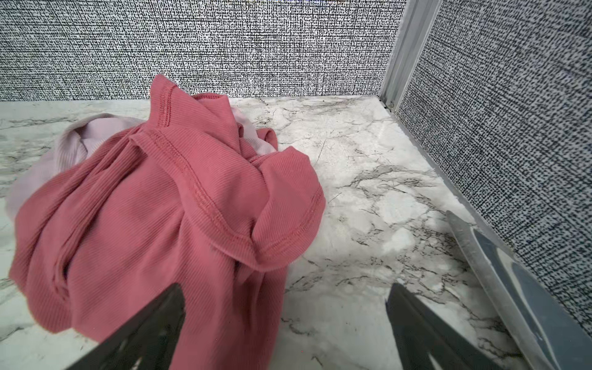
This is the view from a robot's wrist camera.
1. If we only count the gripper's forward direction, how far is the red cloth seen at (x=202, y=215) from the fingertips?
1.9 in
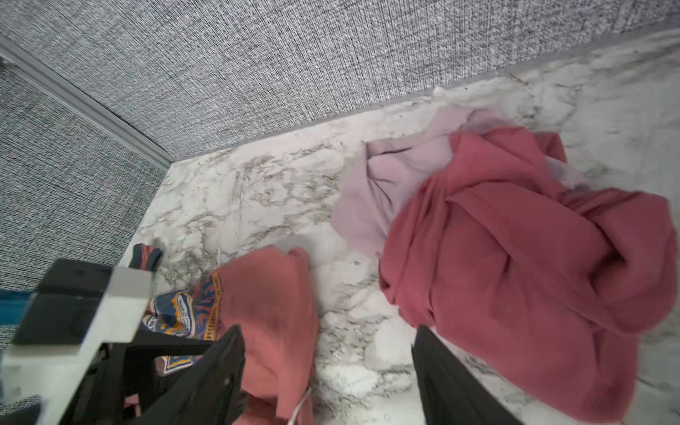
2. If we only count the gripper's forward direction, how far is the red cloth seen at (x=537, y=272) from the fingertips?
3.1 in
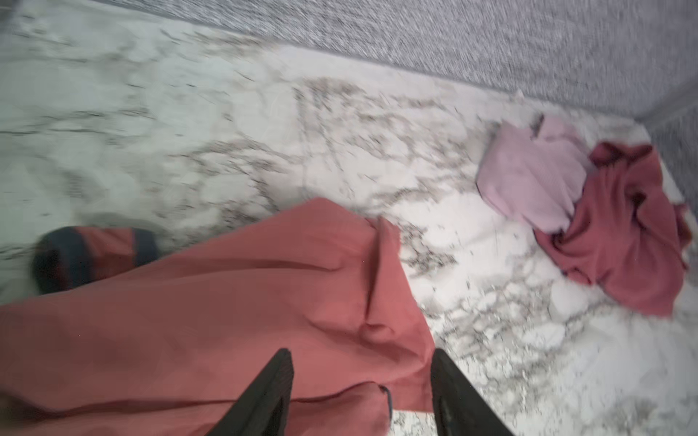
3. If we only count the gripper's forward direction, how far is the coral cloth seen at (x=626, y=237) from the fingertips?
8.8 in
